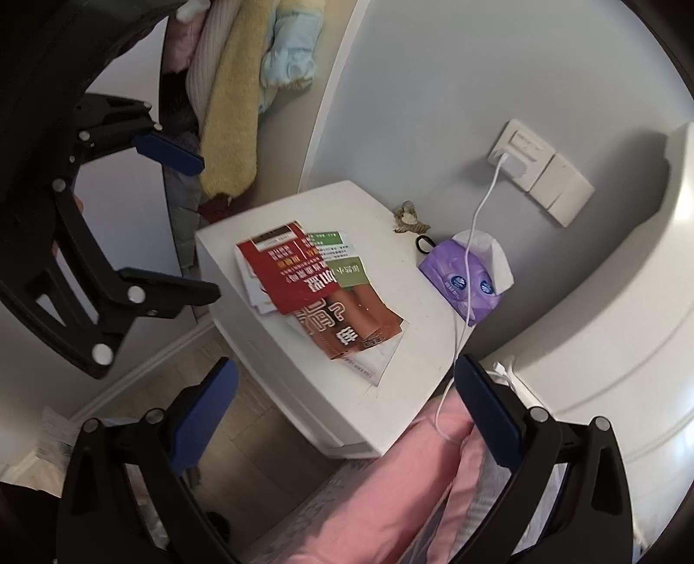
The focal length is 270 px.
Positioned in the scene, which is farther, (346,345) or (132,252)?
(132,252)

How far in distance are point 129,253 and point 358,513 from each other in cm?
53.7

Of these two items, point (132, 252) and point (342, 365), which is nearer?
point (342, 365)

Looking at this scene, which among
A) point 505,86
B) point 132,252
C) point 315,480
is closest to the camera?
point 505,86

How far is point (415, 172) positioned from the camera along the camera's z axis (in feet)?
1.464

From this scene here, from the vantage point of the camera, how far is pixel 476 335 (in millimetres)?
516

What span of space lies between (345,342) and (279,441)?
55.1 cm

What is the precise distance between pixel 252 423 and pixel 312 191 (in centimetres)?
64.2

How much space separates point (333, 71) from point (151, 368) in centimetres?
85.9

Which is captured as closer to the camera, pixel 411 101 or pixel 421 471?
pixel 421 471

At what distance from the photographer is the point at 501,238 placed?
397mm

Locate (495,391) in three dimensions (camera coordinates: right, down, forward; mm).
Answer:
(53, 37, 78)

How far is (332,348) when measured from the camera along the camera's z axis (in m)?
0.296

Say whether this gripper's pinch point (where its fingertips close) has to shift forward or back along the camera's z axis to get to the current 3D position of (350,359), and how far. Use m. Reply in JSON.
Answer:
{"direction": "forward", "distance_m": 0.172}

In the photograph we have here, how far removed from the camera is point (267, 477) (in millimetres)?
583

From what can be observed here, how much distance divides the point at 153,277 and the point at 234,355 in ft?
2.507

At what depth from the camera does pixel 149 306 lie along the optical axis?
8.3 centimetres

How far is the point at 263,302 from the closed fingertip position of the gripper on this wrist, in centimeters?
20.0

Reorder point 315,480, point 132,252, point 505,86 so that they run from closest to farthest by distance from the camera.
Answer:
point 505,86
point 132,252
point 315,480

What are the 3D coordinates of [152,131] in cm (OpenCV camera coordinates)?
(-12.1, -9.7, 11.1)

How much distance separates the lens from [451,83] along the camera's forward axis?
31.0 centimetres

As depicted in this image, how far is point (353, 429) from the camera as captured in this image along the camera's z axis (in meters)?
0.263

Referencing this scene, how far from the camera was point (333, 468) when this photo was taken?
0.653 m

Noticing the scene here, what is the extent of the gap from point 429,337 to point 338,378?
148 millimetres

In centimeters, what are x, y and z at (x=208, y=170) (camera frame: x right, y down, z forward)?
(-29.4, -25.2, 47.6)

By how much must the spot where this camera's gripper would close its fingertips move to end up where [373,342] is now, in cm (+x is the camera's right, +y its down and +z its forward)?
(3.4, 3.2, 19.3)

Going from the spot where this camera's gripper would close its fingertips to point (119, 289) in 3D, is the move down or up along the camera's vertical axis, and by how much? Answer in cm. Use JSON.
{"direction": "up", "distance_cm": 3.6}
